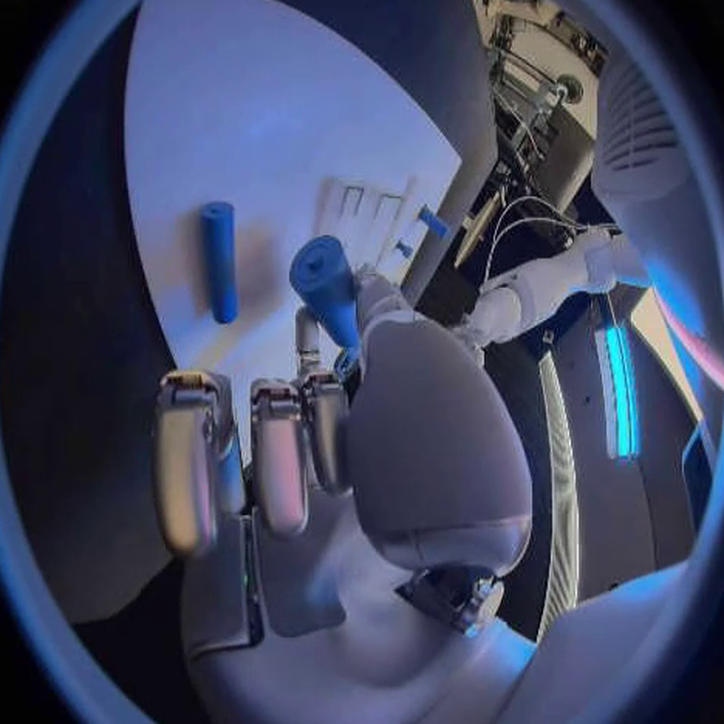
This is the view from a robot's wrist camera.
Tell me how far into the scene the spot at pixel x=186, y=232 sits, measured from the camera. Answer in millimetres. Tell me briefly.
Answer:
Roughly 64 mm from the viewpoint.
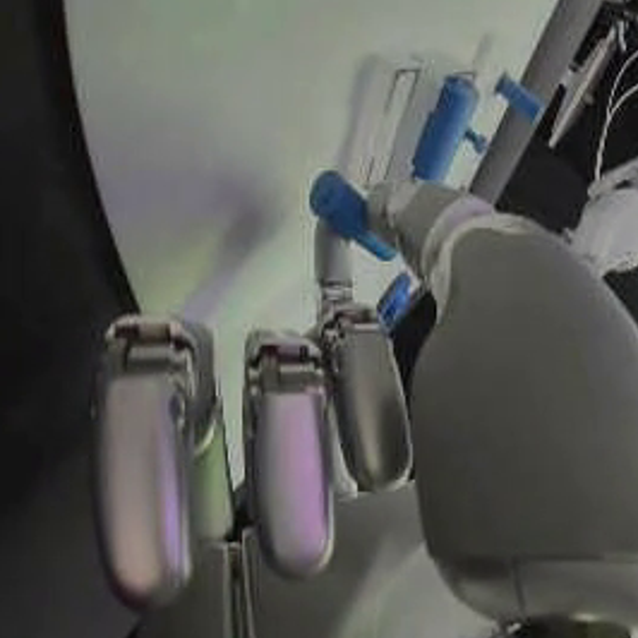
Tell me how far into the scene the spot at pixel x=197, y=207 sits, measured from the camera. Answer in millimetres. Tell me briefly.
Answer:
Roughly 109 mm from the viewpoint.
